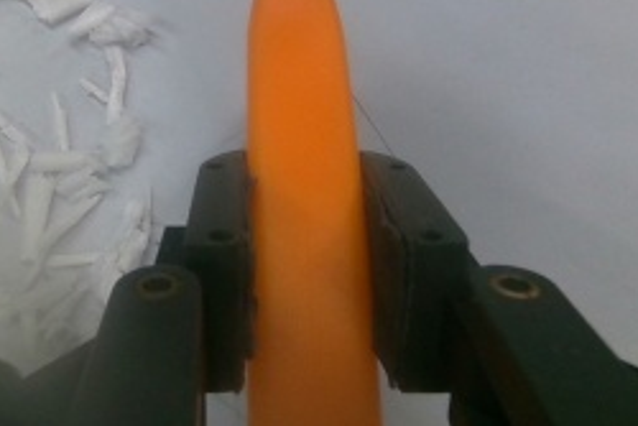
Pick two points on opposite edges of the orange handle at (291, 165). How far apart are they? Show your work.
True size ≈ 1.8 cm
Edge pixels: (251, 166), (358, 165)
Size in the image = √((358 - 251)² + (166 - 165)²) = 107 px
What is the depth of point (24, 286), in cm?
16.7
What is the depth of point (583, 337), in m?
0.059
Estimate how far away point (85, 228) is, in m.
0.175
